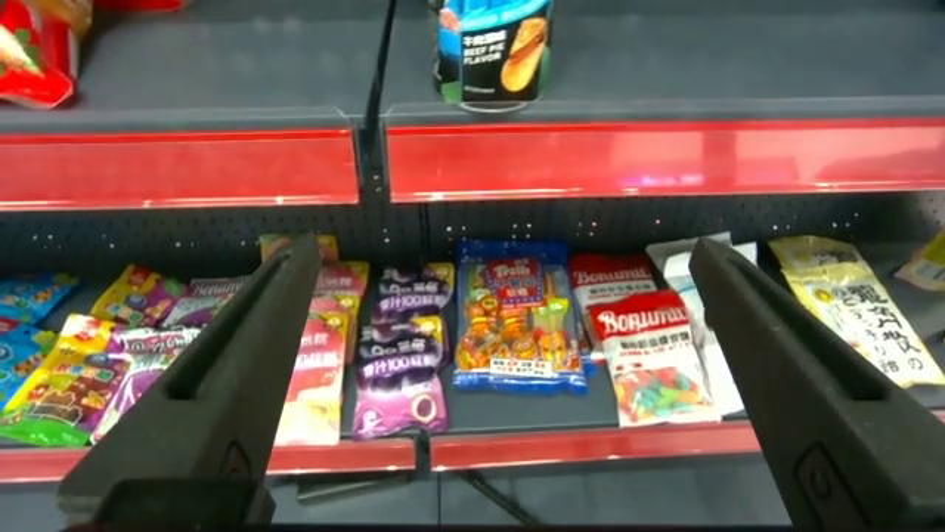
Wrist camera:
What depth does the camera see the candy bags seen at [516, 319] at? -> roughly 61.5 centimetres
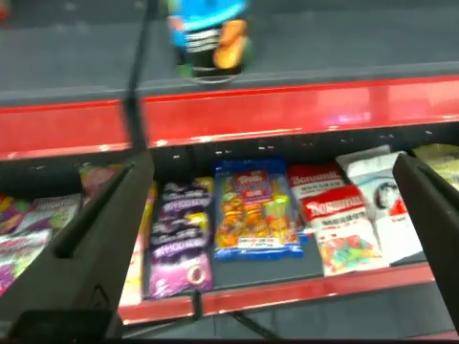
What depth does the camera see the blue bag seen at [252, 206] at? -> roughly 61.4 centimetres
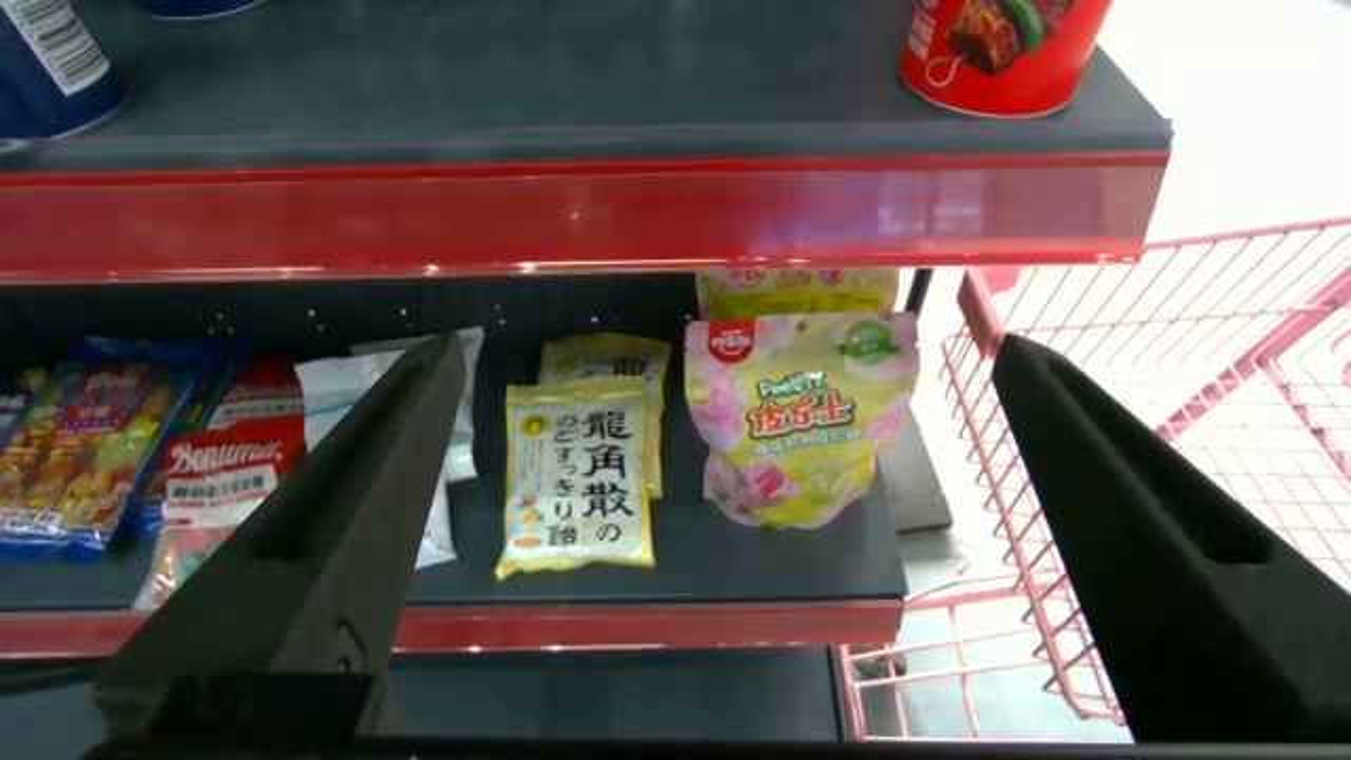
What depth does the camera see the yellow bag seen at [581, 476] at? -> roughly 63.8 centimetres
